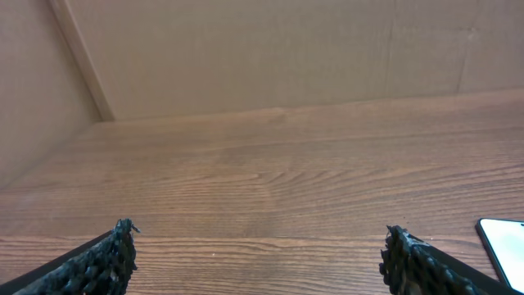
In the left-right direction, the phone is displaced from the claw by 23.7 centimeters right.
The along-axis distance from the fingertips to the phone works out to 12.7 centimeters.
